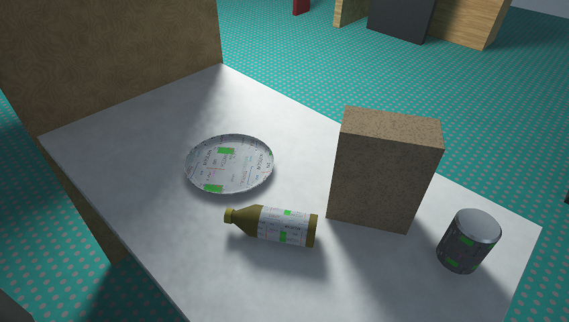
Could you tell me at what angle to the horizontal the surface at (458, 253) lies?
about 90 deg

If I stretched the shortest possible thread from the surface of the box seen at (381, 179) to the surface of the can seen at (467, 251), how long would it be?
about 5.9 cm

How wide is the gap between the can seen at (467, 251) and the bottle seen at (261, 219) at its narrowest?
about 23.4 cm

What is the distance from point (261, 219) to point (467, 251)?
about 36.3 cm

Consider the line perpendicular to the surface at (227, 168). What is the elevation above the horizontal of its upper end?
about 90 deg

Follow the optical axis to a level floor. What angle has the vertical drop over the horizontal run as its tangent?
about 42 deg

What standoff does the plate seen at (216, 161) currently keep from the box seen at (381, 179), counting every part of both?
about 14.4 cm

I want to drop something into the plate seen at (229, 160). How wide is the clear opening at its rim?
about 21.2 cm

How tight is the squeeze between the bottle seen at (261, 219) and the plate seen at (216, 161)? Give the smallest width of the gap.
about 5.9 cm

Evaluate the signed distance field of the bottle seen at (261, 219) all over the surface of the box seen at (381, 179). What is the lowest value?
about 3.2 cm

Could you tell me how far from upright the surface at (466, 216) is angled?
about 90 deg

